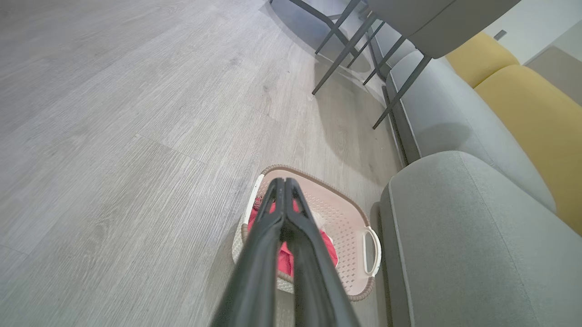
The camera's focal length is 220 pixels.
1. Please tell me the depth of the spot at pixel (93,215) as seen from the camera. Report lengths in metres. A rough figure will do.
0.40 metres
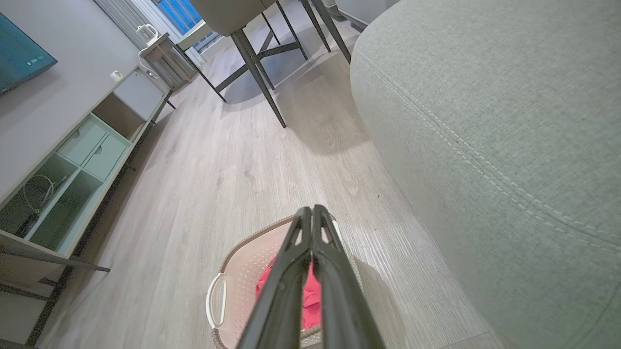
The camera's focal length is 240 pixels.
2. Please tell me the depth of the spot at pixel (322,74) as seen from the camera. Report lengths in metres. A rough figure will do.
1.24 metres
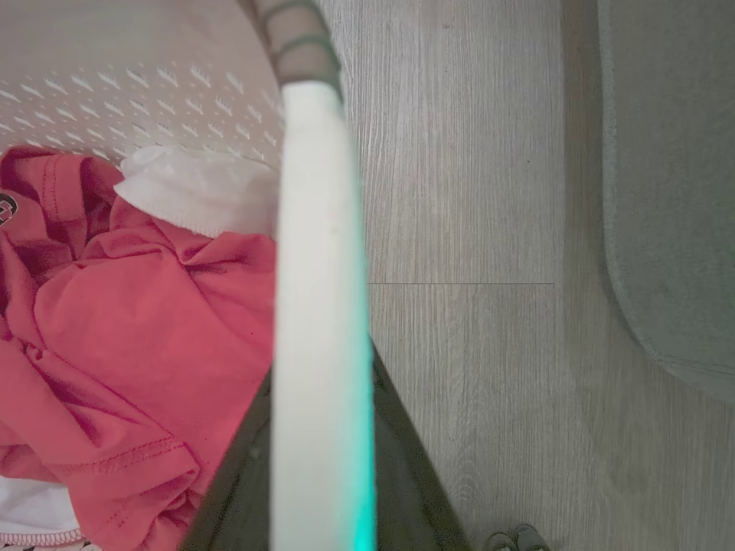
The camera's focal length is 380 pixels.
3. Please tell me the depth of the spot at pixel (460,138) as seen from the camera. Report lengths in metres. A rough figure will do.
0.41 metres
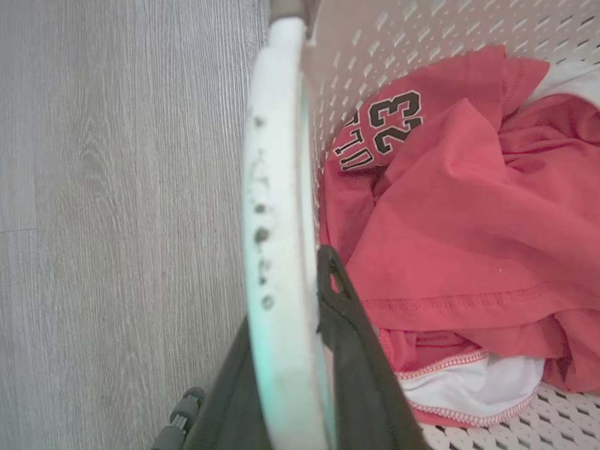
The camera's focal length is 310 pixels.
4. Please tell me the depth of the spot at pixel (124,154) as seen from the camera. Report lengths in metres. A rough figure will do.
0.37 metres
